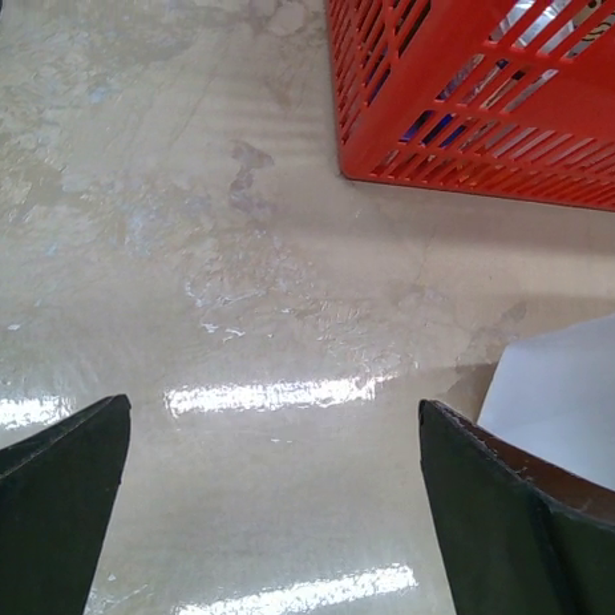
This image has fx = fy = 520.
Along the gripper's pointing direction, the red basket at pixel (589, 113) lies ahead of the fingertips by 8 inches.
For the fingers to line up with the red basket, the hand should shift 7 inches to the right.
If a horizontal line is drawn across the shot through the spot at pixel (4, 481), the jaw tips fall above it.
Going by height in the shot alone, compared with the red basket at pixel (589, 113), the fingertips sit lower.
